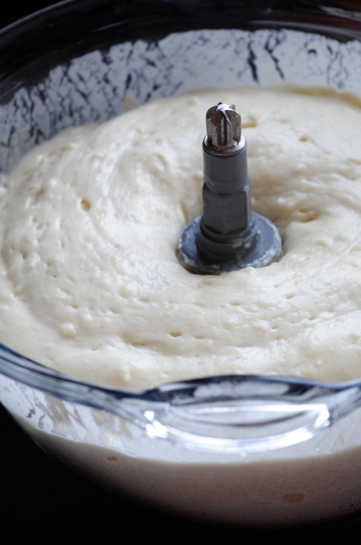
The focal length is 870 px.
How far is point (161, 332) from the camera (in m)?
0.353
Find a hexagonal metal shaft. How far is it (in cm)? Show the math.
Location: (225, 172)
Opposite edges: (221, 102), (228, 233)
Apparent size = sqrt((228 - 221)^2 + (233 - 102)^2) = 131 px
True size ≈ 5.5 cm
Distance = focal length * true size / apparent size = 870 * 5.5 / 131 = 36.5 cm
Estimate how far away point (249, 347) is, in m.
0.345
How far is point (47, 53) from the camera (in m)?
0.445
